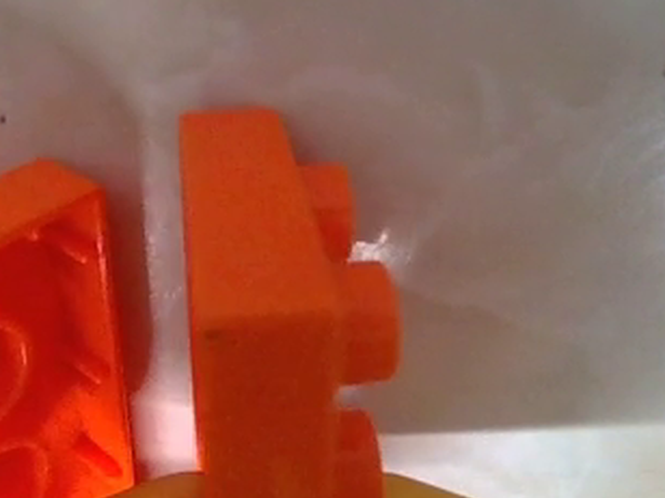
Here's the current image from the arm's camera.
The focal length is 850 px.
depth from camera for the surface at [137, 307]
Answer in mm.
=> Depth: 96 millimeters.
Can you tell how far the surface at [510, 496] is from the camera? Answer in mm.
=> 108 millimeters, roughly.
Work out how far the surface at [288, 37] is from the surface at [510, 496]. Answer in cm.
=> Looks like 6.4 centimeters.
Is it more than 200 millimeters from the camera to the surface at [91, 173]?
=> no
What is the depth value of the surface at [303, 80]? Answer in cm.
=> About 7.9 centimeters from the camera.
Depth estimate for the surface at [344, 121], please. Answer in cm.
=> I'd estimate 8.1 centimeters.
